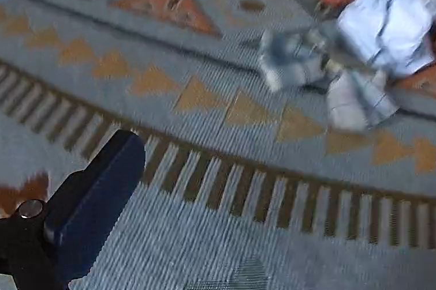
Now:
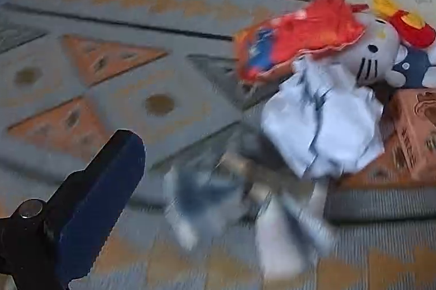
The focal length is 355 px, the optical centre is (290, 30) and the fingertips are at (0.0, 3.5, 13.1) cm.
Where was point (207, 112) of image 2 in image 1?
[289, 17]
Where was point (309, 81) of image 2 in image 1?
out of view
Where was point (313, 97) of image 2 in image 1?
out of view
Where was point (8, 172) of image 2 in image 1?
[106, 29]
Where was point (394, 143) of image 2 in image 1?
out of view
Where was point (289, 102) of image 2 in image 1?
[364, 1]
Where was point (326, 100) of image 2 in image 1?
[394, 1]
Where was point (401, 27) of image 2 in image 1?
out of view
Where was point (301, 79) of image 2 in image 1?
out of view
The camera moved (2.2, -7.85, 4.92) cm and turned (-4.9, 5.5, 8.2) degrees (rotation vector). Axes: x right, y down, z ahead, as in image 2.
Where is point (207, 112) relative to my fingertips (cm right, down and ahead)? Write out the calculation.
Match in image 1: (289, 17)
Lens distortion: small
With the camera's turn undone = (289, 17) rotated by (4.9, -5.5, -8.2) degrees = (251, -11)
Shift in y = -11 - 112 = -123 px
Pixels from centre = -11 - 30 = -41 px
Depth = (focal length · move down - pixels from centre · move ahead) / shift = (355 · (-7.85) - (-41) · 4.92) / (-123) = (-2786.75 - (-201.72)) / (-123) = -2585.03 / (-123) = 21.0 cm
Right of the camera ≈ -5.2 cm
Down from the camera ≈ 5.0 cm
Offset = (right, down, depth) - fingertips = (-5.2, 5.0, 21.0) - (0.0, 3.5, 13.1) = (-5.2, 1.5, 7.9) cm
Between the fingers? no
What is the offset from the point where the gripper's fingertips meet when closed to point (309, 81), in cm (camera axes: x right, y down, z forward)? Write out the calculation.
Match in image 1: out of view, so can't triangulate
Depth by eye ≈ 17.2 cm
Right of the camera = (x - centre x) · depth / focal length = (309 - 290) · 17.2 / 355 = 0.9 cm
Down from the camera = (y - centre y) · depth / focal length = (81 - 30) · 17.2 / 355 = 2.5 cm
Offset = (right, down, depth) - fingertips = (0.9, 2.5, 17.2) - (0.0, 3.5, 13.1) = (0.9, -1.0, 4.1) cm
Between the fingers? no
